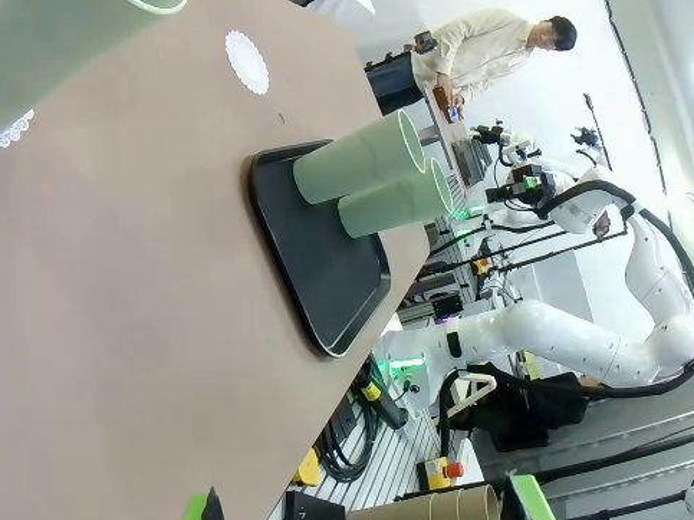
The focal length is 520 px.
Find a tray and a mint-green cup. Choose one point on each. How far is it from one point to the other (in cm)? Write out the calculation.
Tray: at (335, 275), depth ≈ 70.3 cm
Mint-green cup: at (382, 152), depth ≈ 60.3 cm
Difference across the image ≈ 15.3 cm
Depth difference = 70.3 - 60.3 = 10.0 cm
Total distance = √(difference across the image² + depth difference²) = √(15.3² + 10.0²) = 18.3 cm
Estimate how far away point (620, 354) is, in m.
1.01
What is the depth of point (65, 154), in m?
0.32
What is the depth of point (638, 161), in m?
3.48
